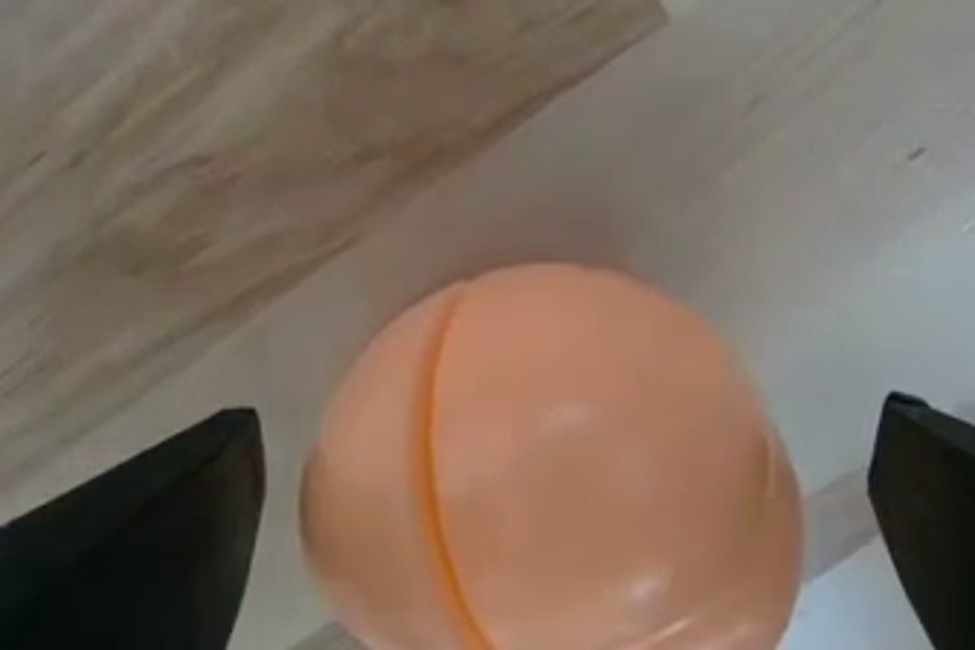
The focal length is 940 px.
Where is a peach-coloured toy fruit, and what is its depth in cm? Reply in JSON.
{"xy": [552, 488], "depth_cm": 8.6}
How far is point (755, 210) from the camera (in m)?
0.125
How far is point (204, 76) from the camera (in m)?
0.109
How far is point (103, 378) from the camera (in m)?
0.119
